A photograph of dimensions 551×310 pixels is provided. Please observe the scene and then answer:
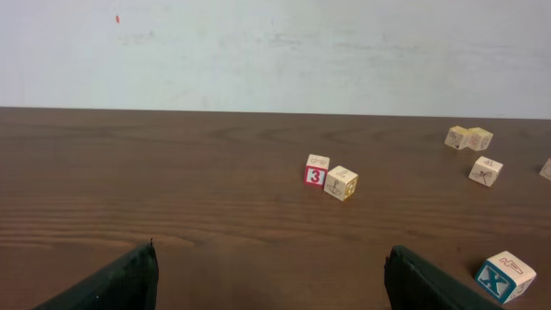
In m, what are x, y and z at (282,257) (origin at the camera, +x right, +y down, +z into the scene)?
(0.006, 0.104, 0.305)

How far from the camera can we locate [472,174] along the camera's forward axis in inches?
17.71

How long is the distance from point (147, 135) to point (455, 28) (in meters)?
0.596

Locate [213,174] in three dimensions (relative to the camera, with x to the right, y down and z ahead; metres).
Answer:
(-0.087, 0.026, 0.419)

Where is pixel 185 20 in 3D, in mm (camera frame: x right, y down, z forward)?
(-156, -231, 515)

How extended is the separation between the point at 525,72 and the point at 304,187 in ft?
1.884

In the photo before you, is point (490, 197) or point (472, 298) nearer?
point (472, 298)

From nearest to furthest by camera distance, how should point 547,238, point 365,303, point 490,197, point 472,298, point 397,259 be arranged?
point 472,298 < point 397,259 < point 365,303 < point 547,238 < point 490,197

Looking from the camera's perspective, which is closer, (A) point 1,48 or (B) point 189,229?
(B) point 189,229

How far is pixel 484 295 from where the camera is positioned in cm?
28.3

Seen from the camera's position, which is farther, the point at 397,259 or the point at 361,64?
the point at 361,64

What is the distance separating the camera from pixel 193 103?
1.935 feet

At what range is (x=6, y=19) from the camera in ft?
1.599

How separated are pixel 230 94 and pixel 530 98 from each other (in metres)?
0.651

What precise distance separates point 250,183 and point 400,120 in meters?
0.387

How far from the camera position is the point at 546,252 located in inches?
13.28

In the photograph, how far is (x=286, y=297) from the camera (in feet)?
0.878

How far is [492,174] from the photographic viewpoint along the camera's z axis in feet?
1.404

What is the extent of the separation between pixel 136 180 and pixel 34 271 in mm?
149

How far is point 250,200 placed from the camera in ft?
1.235

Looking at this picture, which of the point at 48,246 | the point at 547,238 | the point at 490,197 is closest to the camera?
the point at 48,246

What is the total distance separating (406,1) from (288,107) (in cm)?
28.4

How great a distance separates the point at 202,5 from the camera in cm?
50.6
